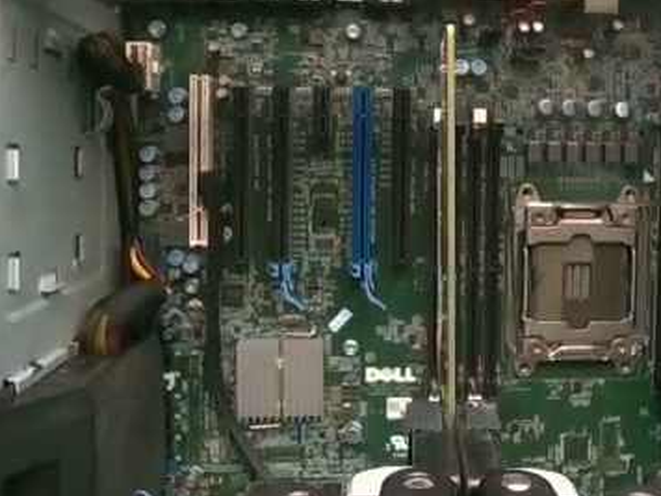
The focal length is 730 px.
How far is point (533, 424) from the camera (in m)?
0.394
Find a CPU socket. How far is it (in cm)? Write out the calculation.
Position in the image: (580, 279)
Endpoints: (579, 203), (579, 361)
Size in pixels = 361 - 203 = 158 px
Physical size ≈ 8.4 cm
Distance from the camera = focal length × physical size / size in pixels = 730 × 8.4 / 158 = 38.8 cm
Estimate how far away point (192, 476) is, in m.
0.379
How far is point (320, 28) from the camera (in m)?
0.379
